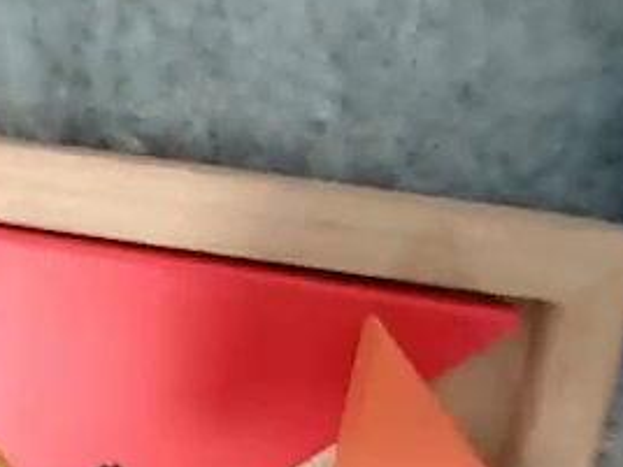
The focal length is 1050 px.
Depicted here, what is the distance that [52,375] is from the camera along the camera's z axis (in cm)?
13.8

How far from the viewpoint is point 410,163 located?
0.478 ft

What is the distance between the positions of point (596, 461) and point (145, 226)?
73 millimetres

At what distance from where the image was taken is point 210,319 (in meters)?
0.137

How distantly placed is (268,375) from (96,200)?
0.105ft

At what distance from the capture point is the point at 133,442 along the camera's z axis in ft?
0.459

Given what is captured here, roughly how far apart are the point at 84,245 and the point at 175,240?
0.012 meters

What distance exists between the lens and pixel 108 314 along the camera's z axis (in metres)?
0.137

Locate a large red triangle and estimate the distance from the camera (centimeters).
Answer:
(122, 345), 13.7 centimeters

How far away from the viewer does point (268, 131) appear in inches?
5.67

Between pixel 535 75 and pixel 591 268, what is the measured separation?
2.6 cm

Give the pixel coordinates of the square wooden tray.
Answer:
(147, 191)

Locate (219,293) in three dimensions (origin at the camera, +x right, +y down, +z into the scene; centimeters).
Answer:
(-1.2, 0.8, 13.6)

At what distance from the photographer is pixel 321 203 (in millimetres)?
136

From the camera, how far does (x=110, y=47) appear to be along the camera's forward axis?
0.463 ft

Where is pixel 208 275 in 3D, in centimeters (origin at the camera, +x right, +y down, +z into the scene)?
(-1.3, 0.5, 13.6)
